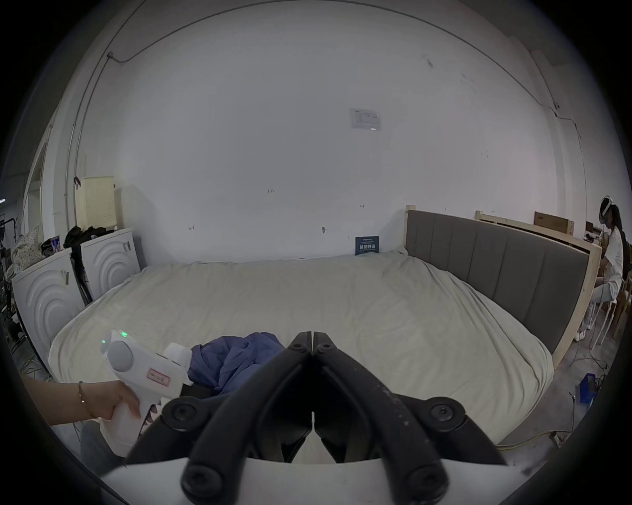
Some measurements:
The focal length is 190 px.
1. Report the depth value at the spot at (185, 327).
19 in
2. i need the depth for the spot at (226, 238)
48 in
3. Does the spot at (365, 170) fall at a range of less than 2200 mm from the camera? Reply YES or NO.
YES
